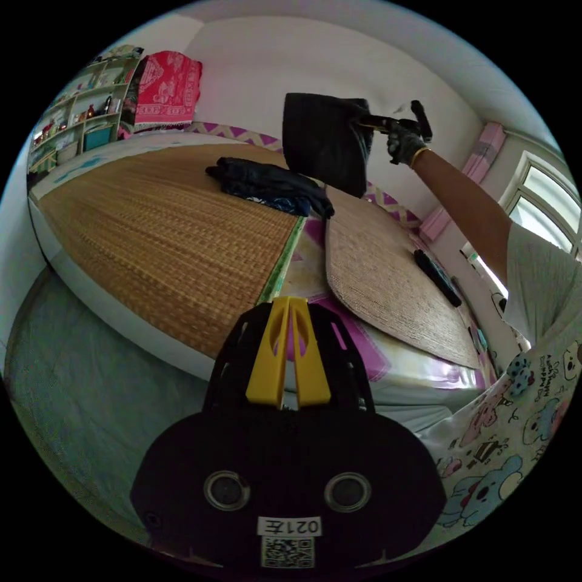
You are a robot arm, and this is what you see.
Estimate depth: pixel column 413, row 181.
1.536 meters
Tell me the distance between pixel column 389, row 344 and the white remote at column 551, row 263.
I can't answer that: there isn't a white remote in the photo.
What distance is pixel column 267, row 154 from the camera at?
1.240 meters
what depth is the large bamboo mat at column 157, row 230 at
0.257 meters
